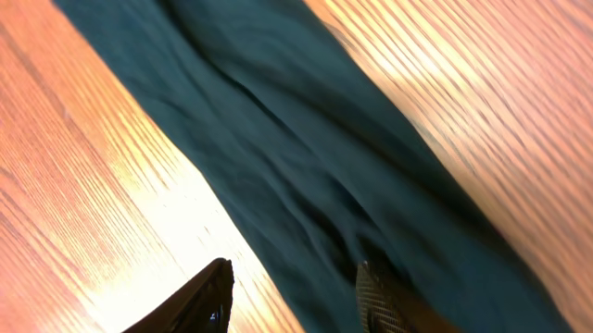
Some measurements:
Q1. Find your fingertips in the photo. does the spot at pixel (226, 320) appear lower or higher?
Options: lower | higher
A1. lower

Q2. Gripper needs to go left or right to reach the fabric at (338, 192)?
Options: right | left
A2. right

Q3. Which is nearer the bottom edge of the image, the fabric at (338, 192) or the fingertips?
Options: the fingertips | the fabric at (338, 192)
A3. the fingertips

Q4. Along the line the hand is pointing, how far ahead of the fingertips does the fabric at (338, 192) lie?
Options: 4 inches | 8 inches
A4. 4 inches

